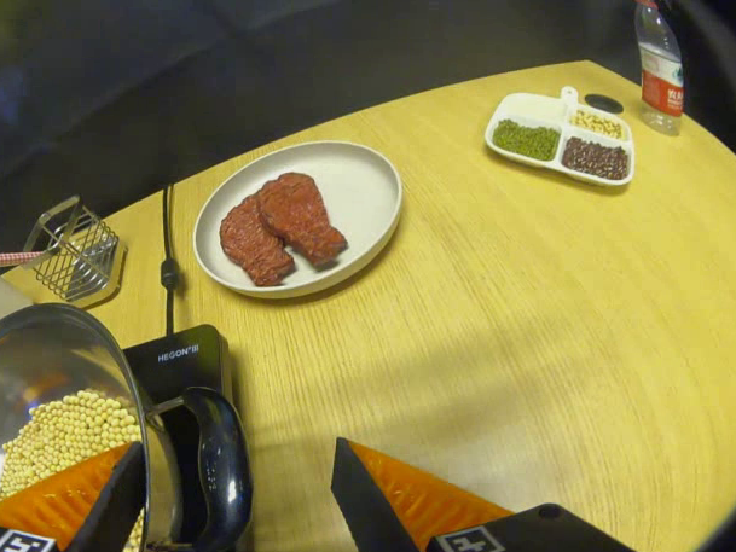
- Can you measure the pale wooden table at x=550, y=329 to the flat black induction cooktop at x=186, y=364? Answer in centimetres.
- Estimated: 24.5 cm.
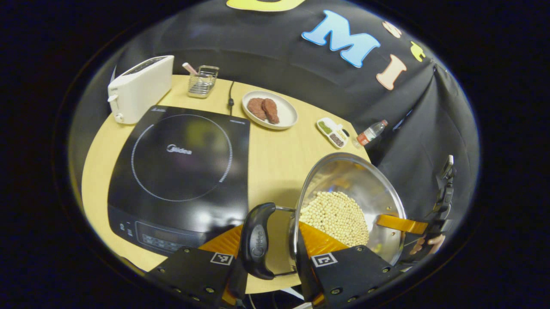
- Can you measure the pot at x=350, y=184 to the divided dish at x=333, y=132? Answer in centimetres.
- Estimated: 43.4 cm.
